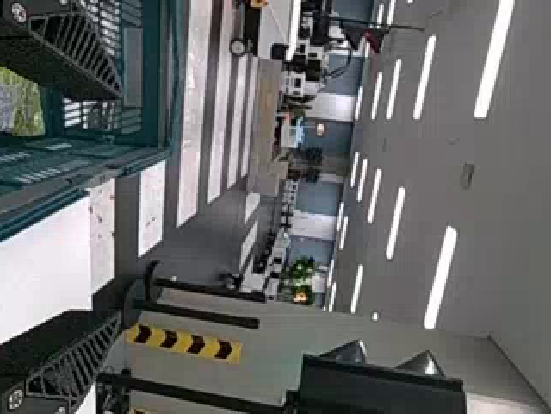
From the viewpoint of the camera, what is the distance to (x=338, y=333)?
2.832m

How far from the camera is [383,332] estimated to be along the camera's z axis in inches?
115.57

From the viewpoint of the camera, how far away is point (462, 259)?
3759mm

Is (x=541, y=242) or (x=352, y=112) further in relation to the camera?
(x=352, y=112)

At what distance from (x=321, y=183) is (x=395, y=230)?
745.9 centimetres

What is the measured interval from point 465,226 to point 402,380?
255.2cm

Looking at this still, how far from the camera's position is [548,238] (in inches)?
99.86

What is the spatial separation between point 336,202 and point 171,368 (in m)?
11.611

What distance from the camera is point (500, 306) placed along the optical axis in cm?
297.1

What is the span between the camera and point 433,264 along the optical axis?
4.488 m

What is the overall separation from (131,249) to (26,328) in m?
2.050

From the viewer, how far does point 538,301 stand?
253.6cm

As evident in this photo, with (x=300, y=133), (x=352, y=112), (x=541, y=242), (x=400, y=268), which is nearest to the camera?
(x=541, y=242)

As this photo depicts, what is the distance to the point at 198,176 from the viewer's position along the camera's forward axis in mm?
3685

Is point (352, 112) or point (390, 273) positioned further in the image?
point (352, 112)

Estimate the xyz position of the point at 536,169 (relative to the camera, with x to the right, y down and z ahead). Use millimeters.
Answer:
(1892, -270, 2769)

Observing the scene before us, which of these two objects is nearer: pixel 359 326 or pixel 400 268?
pixel 359 326

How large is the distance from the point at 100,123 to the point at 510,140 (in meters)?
3.513

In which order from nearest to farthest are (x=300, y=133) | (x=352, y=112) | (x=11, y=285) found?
(x=11, y=285) → (x=300, y=133) → (x=352, y=112)

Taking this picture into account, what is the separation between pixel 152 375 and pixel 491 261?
9.307 feet

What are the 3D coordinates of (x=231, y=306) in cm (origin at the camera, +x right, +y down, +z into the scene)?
(-36.7, 82.2, 309.1)

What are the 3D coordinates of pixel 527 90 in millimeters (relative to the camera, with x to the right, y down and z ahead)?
(2000, -926, 3020)

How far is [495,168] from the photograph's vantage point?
336.4 centimetres
